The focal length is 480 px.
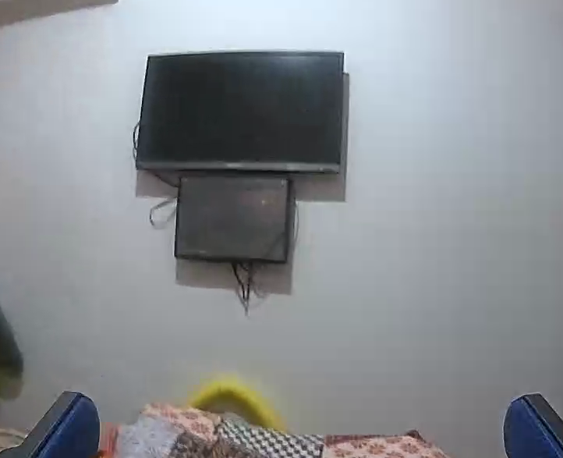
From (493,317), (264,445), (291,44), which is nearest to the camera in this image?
(264,445)

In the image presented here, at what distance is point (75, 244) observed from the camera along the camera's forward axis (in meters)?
1.756

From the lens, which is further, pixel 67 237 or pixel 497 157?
pixel 67 237

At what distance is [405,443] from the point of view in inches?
37.14

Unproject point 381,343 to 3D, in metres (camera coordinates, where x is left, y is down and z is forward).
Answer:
(-0.348, 0.397, 1.619)

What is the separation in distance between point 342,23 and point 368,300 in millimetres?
1029

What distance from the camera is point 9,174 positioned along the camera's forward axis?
180.9 cm

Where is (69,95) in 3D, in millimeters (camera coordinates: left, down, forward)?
(874, -560, 1801)

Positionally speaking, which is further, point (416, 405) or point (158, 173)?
point (158, 173)

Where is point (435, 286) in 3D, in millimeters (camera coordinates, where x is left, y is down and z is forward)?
(-535, 197, 1609)

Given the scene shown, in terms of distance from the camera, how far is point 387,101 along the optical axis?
1.663 meters

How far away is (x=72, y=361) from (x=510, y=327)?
65.79 inches

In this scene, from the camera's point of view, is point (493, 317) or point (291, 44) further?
point (291, 44)

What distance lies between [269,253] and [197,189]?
0.330 metres

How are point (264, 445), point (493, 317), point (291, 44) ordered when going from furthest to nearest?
1. point (291, 44)
2. point (493, 317)
3. point (264, 445)

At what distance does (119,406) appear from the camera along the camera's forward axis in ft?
5.598

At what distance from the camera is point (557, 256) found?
1.562 meters

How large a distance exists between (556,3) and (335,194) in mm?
1263

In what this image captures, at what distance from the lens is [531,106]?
1.603 m

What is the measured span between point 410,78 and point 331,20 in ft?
1.214

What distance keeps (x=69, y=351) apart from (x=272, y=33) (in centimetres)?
145.4

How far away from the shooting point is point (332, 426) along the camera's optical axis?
1624 millimetres

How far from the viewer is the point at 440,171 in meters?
1.628
